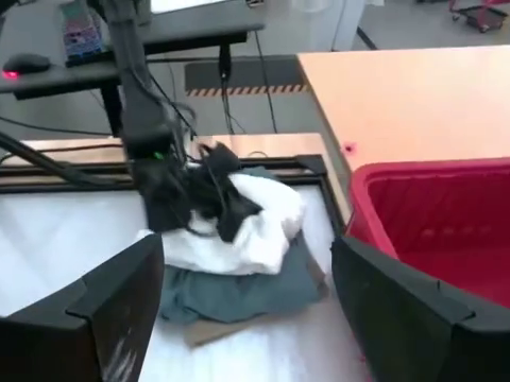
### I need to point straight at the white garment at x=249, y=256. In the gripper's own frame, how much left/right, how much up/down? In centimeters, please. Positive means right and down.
(3.7, 21.0)

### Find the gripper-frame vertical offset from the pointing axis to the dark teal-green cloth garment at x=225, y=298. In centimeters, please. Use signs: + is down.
27.9

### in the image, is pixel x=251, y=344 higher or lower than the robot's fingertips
lower

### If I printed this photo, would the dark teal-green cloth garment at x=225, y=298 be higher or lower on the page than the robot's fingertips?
lower

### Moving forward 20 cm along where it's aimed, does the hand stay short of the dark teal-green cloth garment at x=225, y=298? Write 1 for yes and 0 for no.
1

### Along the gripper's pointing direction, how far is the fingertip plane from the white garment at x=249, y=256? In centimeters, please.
34.2

